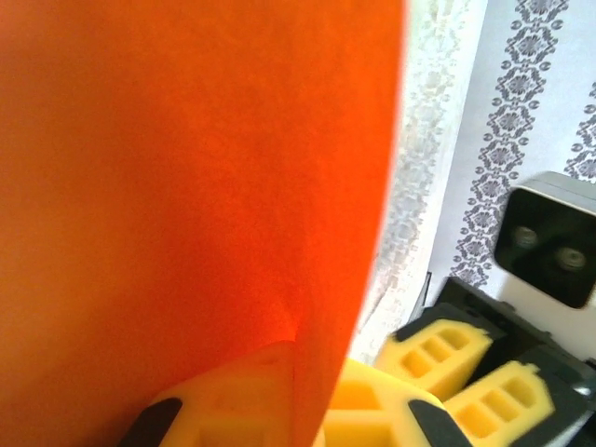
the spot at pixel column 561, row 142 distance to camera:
0.600 meters
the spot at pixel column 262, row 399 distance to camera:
0.064 meters
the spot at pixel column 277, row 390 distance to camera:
0.067 meters
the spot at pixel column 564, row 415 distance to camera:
0.112 meters
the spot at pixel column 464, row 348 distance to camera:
0.132 meters
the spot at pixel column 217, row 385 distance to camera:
0.069 meters
